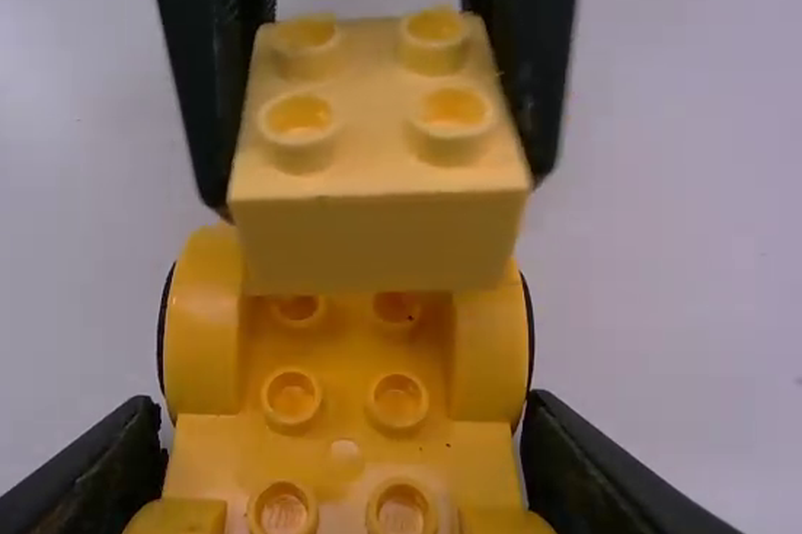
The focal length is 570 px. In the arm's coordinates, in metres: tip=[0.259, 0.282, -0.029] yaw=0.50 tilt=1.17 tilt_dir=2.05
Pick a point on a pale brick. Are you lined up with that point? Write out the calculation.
Pale brick: pixel (373, 237)
Where the gripper would land if lowered vertically: (342, 427)
Gap right in the picture: about 0.002 m
Gap up in the picture: about 0.006 m
Picture right, in the arm's axes = (cos(yaw), sin(yaw)) = (cos(0.50), sin(0.50)) = (0.878, 0.479)
Picture up, in the arm's axes = (-sin(yaw), cos(yaw)) = (-0.479, 0.878)
Move = gap right * picture right + gap up * picture up = 0.002 * (0.878, 0.479) + 0.006 * (-0.479, 0.878) = (-0.001, 0.006) m
Target = tip + move = (0.259, 0.282) + (-0.001, 0.006) = (0.258, 0.288) m
Distance to move = sqrt((-0.001)^2 + 0.006^2) = 0.006 m
Lined up (within 0.02 m)? 0.006 < 0.02, so yes
